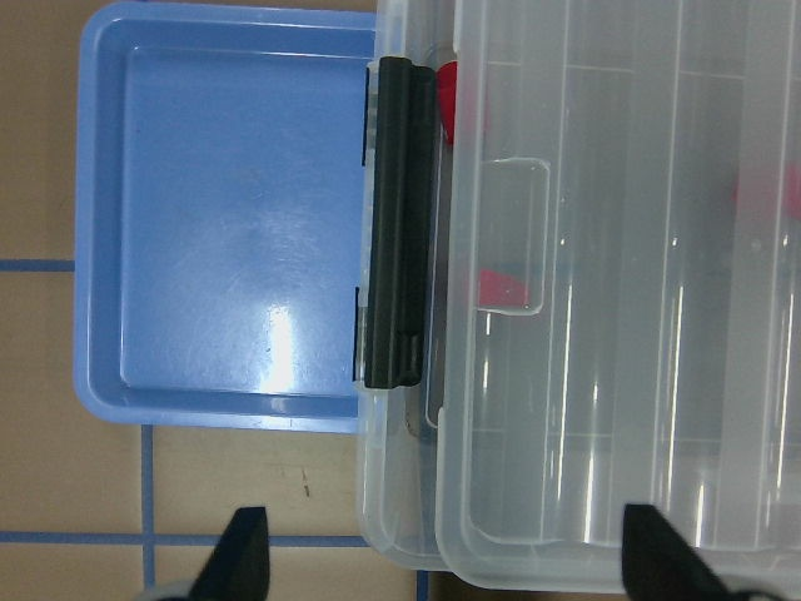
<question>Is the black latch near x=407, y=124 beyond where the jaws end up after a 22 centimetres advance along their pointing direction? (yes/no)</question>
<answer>No</answer>
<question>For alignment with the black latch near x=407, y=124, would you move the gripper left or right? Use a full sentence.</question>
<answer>With respect to the fingers, the black latch near x=407, y=124 is located on the left.</answer>
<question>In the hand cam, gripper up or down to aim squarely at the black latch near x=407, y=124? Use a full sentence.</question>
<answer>As shown by the wrist cam, the gripper reaches the black latch near x=407, y=124 in aim by moving up.</answer>
